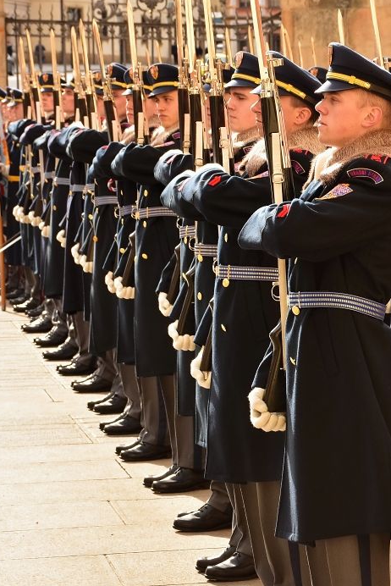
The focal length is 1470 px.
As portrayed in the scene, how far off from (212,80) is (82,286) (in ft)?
14.6

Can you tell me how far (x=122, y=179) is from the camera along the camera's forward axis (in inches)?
314

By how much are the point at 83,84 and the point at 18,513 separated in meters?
5.06

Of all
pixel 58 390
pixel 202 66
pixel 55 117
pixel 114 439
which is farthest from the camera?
pixel 55 117

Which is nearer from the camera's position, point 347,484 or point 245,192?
point 347,484

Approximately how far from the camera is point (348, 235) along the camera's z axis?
4.05 m

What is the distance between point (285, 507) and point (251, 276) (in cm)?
110

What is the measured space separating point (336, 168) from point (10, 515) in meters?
2.88

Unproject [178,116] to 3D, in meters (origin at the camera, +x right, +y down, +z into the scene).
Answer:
(-0.08, -0.85, 7.10)

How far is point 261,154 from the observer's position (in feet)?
16.6

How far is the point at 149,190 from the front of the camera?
7433 millimetres

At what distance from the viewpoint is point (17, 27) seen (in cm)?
1843

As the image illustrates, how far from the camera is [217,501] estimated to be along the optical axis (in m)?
6.28

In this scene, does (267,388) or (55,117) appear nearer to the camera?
(267,388)

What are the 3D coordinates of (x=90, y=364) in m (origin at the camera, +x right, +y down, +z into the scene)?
(-0.72, 0.49, 10.10)

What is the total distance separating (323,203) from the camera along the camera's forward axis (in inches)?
161

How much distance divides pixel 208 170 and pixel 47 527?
1.96 meters

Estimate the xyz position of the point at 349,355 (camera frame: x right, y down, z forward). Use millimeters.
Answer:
(433, 176, 4137)

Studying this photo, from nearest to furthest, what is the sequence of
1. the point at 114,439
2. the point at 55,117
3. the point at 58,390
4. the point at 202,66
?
the point at 202,66 → the point at 114,439 → the point at 58,390 → the point at 55,117

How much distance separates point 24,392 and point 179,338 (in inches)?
138

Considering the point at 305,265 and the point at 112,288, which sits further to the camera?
the point at 112,288

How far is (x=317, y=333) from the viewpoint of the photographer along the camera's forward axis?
4176mm

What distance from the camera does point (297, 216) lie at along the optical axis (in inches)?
161
